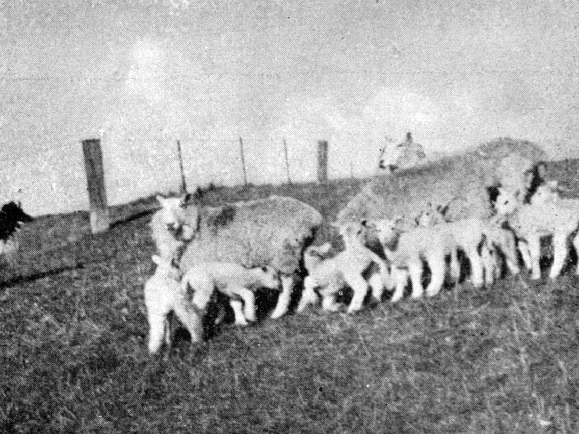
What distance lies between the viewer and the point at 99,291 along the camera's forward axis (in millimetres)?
11614

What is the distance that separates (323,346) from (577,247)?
4.46 metres

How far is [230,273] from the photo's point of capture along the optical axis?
839 cm

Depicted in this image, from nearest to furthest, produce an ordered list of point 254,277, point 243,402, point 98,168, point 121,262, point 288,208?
point 243,402 < point 254,277 < point 288,208 < point 121,262 < point 98,168

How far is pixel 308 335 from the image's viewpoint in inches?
302

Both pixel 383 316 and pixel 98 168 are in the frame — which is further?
pixel 98 168

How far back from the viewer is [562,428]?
4.88 m

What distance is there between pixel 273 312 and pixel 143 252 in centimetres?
763

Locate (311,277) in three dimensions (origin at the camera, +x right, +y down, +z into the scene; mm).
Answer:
(328, 925, 8853)

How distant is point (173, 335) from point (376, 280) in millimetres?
3134

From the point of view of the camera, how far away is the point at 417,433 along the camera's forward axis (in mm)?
5072

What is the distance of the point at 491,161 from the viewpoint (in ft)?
39.5

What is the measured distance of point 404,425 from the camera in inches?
205

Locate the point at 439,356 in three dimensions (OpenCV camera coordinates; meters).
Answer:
(1.67, 1.57, 6.53)

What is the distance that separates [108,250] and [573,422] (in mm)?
13803

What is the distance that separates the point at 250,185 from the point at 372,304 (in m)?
15.9

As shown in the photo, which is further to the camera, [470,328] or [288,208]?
[288,208]

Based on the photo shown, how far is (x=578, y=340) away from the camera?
6426 mm

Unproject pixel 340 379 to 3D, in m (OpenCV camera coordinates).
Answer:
(0.54, 1.74, 6.24)

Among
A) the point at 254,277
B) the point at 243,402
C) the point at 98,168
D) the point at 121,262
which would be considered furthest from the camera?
the point at 98,168

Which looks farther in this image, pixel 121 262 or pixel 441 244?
pixel 121 262

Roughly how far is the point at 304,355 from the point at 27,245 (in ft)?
46.0

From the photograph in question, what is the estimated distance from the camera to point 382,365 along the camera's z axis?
648cm
